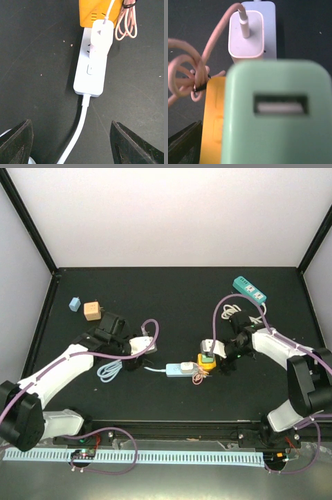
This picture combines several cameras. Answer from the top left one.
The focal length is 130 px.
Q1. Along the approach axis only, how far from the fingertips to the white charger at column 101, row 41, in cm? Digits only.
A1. 11

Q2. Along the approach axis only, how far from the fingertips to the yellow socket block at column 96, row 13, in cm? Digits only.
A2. 16

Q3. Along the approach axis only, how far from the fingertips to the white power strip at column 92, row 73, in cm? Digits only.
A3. 12

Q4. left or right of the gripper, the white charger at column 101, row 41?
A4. right

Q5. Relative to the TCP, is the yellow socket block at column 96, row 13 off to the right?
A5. Yep

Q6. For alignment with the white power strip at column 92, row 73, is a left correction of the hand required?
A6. Nope

